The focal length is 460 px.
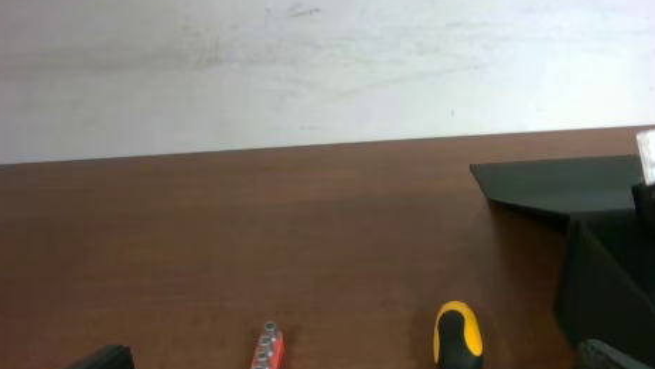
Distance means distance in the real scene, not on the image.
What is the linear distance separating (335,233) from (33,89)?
434 millimetres

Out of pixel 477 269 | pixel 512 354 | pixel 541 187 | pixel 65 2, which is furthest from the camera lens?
pixel 65 2

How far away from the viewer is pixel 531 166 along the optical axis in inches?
20.72

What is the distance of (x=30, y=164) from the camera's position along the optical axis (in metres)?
0.633

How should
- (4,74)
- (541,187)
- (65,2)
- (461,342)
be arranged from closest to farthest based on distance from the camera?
(461,342) < (541,187) < (65,2) < (4,74)

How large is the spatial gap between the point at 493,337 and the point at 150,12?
19.80 inches

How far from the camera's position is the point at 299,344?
319 mm

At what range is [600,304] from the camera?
26.2cm

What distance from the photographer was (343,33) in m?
0.559

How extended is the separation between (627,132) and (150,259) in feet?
1.983

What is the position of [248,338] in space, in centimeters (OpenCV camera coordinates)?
(-5.6, 11.1, 32.9)

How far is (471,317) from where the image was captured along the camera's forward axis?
0.959 feet

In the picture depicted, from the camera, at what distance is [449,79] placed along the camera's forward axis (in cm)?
58.4

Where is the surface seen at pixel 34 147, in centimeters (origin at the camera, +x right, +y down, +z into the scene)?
(-38.3, -4.8, 62.6)

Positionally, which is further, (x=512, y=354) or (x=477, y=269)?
(x=477, y=269)

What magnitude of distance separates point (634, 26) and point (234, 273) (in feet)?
1.821

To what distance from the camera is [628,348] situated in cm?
23.5

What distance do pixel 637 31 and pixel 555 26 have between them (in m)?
0.107

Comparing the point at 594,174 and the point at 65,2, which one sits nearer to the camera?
the point at 594,174

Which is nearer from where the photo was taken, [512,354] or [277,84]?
[512,354]

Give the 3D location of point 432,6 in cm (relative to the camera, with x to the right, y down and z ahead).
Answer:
(12.4, -21.0, 54.3)

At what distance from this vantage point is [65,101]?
1.964ft

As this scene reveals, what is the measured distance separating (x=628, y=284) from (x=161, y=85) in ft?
1.769
